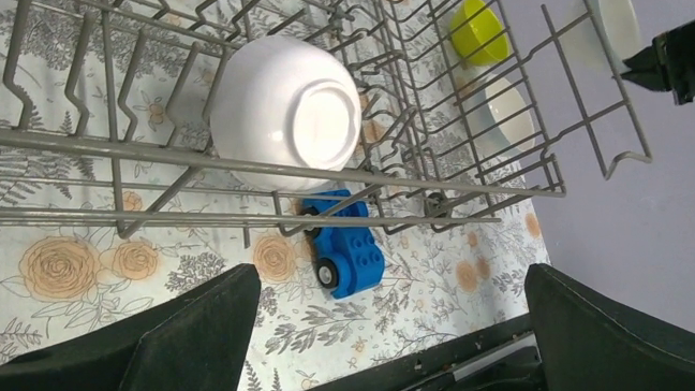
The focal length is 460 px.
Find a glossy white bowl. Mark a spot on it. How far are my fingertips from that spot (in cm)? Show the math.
Where the fingertips would meet: at (394, 268), depth ≈ 14.9 cm
Glossy white bowl: at (286, 103), depth ≈ 28.5 cm
Forward = object depth − fingertip depth = 28.5 − 14.9 = 13.6 cm
Right of the fingertips ≈ -6.8 cm
Down from the fingertips ≈ -8.4 cm
Total distance = √(forward² + right² + down²) = √(13.6² + (-6.8)² + (-8.4)²) = 17.4 cm
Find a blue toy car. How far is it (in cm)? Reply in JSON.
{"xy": [350, 264], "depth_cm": 39.4}
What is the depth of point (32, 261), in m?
0.266
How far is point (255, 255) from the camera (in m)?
0.370
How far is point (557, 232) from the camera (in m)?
0.805
